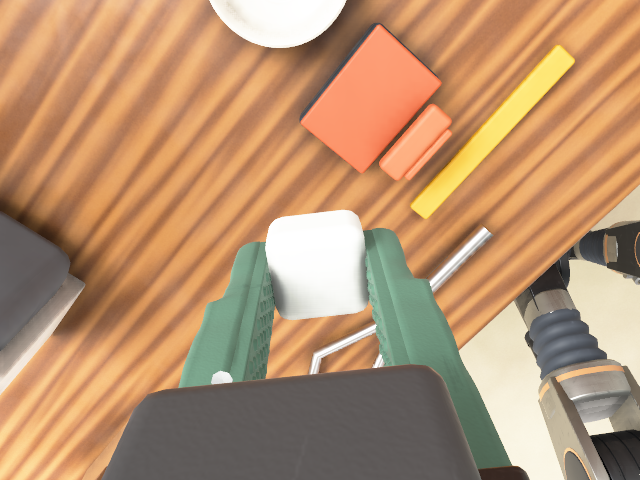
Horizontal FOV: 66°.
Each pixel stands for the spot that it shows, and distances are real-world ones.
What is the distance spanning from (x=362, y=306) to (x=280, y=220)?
0.037 metres

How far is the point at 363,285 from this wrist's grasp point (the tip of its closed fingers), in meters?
0.024

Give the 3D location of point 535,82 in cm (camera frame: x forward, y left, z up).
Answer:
(41.4, -18.0, 13.1)

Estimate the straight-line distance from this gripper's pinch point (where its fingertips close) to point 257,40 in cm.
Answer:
26.2

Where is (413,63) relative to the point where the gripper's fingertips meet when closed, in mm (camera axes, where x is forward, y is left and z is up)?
(214, -72, 142)

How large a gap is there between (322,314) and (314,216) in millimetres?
31

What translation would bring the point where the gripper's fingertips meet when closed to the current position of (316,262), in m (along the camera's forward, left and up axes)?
(-0.022, 0.001, -0.001)

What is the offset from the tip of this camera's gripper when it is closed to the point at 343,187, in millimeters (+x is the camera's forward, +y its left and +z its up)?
(288, -22, 54)

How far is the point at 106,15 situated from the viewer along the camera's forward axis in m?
0.397

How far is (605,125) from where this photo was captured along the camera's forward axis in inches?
17.19

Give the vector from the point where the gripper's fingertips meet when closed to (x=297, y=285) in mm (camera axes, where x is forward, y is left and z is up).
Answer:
(-19, 6, -8)

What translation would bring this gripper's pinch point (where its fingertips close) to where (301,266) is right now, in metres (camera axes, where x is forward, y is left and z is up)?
(-0.022, 0.005, -0.002)

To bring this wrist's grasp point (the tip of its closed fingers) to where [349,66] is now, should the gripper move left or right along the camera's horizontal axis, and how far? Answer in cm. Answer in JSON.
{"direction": "right", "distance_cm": 2.3}

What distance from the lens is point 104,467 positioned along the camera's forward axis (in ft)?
1.661

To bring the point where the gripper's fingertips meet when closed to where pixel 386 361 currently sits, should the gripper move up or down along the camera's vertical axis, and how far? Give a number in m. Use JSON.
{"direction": "down", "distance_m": 0.021}

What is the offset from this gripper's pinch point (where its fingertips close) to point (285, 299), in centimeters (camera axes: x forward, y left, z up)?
(-1.7, 1.0, -1.2)

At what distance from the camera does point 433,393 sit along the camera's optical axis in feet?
0.149

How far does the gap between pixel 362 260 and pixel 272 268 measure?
0.027m

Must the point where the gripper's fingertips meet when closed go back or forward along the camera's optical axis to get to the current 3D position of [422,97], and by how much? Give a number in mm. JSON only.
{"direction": "forward", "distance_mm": 224}

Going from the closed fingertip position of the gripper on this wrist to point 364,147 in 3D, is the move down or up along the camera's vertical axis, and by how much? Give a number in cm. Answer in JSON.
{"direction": "up", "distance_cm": 8.2}
